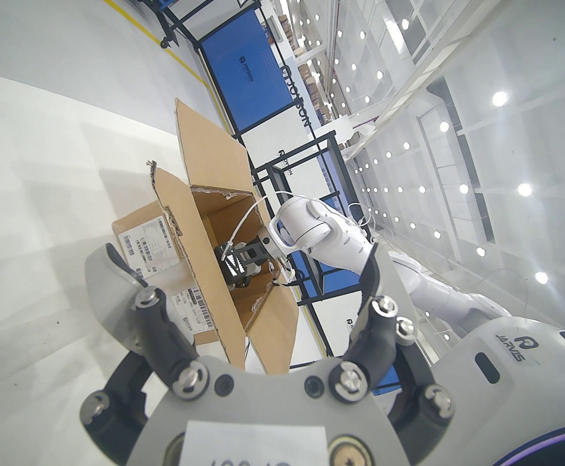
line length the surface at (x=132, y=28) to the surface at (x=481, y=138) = 541.6 cm
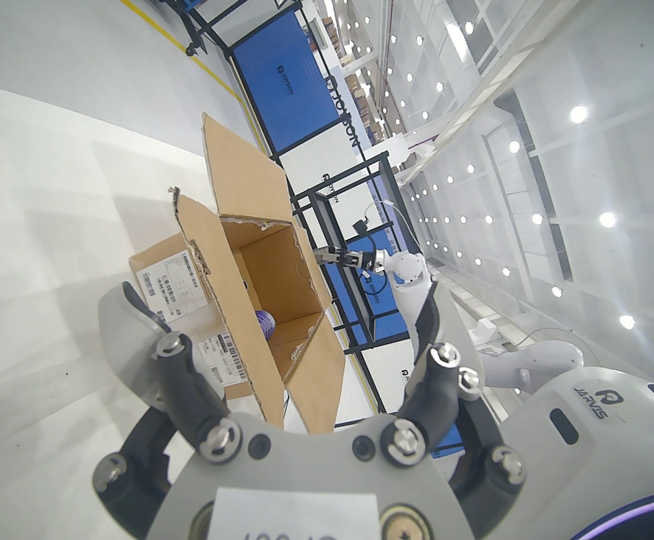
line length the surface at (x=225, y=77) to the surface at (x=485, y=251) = 598.4 cm
